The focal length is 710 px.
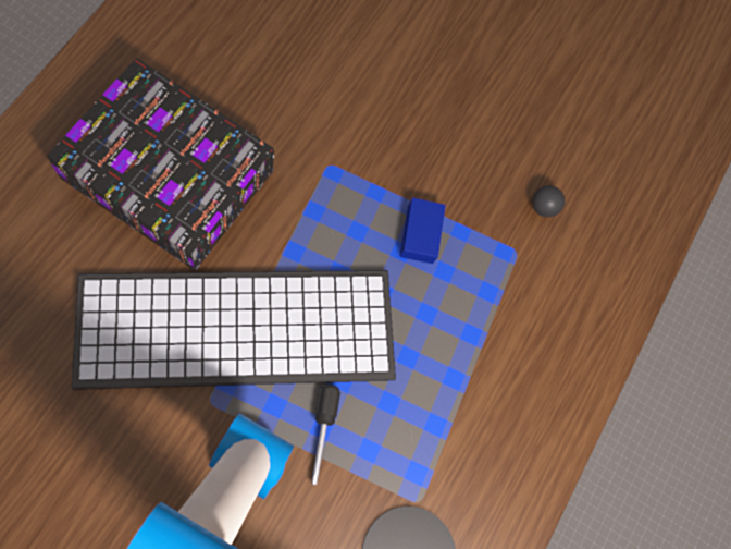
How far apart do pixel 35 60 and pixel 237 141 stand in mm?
1357

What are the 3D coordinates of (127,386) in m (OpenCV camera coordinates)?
(-0.259, 0.122, 0.762)

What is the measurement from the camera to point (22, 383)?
0.758m

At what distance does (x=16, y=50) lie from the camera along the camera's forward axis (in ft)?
6.125

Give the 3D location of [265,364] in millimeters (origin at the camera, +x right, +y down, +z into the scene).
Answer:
(-111, 100, 789)

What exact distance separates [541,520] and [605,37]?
2.133 ft

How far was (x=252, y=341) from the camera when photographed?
2.614 ft

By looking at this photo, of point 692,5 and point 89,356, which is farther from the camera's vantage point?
point 692,5

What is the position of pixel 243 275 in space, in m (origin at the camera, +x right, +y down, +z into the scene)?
(-0.142, 0.001, 0.817)

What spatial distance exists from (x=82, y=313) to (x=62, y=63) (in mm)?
329

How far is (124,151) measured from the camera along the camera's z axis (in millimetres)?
787

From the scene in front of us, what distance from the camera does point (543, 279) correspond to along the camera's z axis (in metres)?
0.890

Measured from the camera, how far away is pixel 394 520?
0.776 metres

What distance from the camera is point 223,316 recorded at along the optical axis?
79.7cm

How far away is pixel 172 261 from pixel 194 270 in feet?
0.090

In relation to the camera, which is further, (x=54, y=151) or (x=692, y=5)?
(x=692, y=5)

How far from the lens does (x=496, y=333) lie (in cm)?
86.0

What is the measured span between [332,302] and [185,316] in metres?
0.168

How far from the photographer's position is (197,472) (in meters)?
0.761

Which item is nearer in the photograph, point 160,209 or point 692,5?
point 160,209

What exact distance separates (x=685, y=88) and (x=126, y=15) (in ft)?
2.491
